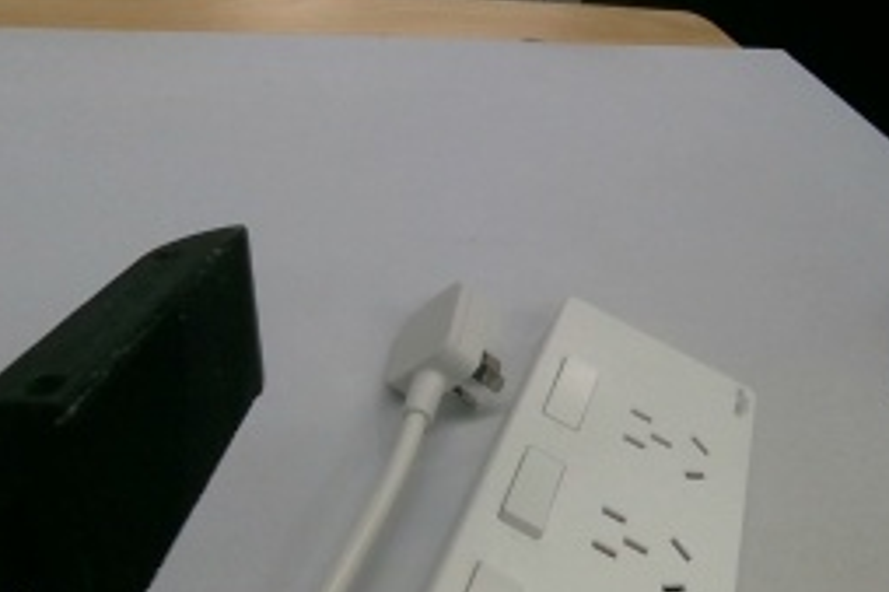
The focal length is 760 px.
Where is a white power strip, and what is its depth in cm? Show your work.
Pixel: (596, 544)
Opposite edges: (491, 463), (735, 576)
Span in pixels = sqrt((735 - 491)**2 + (576 - 463)**2) = 269 px
True span ~ 8.4 cm
Depth = focal length * true span / span in pixels = 760 * 8.4 / 269 = 23.7 cm
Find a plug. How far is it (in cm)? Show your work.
Pixel: (442, 362)
Opposite edges: (397, 390), (490, 328)
Span in pixels = sqrt((490 - 397)**2 + (390 - 328)**2) = 112 px
True span ~ 3.9 cm
Depth = focal length * true span / span in pixels = 760 * 3.9 / 112 = 26.5 cm
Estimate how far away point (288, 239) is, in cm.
31.4
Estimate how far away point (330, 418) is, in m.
0.258
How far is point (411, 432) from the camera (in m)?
0.240
